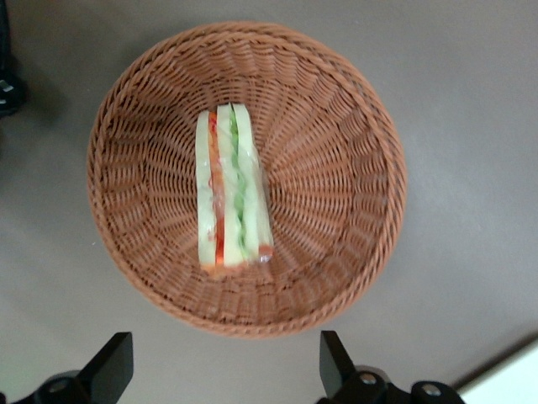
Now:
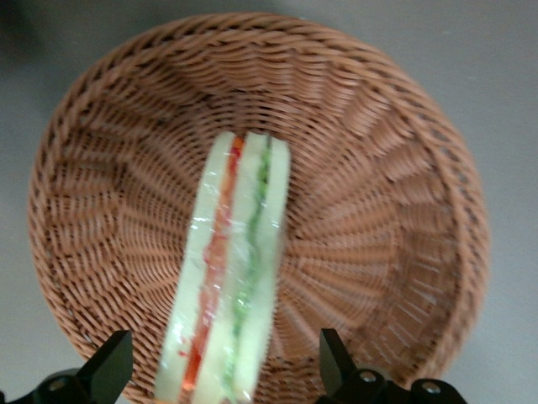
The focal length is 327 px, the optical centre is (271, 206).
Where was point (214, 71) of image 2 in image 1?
[183, 74]
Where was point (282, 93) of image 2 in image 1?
[233, 75]
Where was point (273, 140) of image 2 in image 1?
[235, 105]
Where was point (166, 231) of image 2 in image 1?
[185, 198]
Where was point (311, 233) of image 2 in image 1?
[283, 163]
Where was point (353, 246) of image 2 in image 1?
[316, 164]
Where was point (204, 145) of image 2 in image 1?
[192, 127]
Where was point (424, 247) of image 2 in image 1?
[360, 146]
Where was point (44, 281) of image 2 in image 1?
[113, 254]
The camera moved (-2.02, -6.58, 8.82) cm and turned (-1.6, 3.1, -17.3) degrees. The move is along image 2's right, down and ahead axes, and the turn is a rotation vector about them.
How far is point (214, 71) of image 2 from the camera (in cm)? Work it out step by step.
In image 1: (183, 74)
Lens distortion: small
Corrected for the turn = (183, 74) rotated by (1.6, -3.1, 17.3) degrees = (209, 38)
Shift in y = 38 − 71 = -33 px
Pixels from centre = 38 − 206 = -168 px
Depth = (focal length × move down − pixels from centre × move ahead) ÷ shift = (327 × (-6.58) − (-168) × 8.82) ÷ (-33) = (-2151.66 − (-1481.76)) ÷ (-33) = -669.9 ÷ (-33) = 20.3 cm
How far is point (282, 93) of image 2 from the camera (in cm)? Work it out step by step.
In image 1: (233, 75)
Lens distortion: small
Corrected for the turn = (233, 75) rotated by (1.6, -3.1, 17.3) degrees = (258, 56)
Shift in y = 56 − 93 = -37 px
Pixels from centre = 56 − 206 = -150 px
Depth = (focal length × move down − pixels from centre × move ahead) ÷ shift = (327 × (-6.58) − (-150) × 8.82) ÷ (-37) = (-2151.66 − (-1323)) ÷ (-37) = -828.66 ÷ (-37) = 22.4 cm
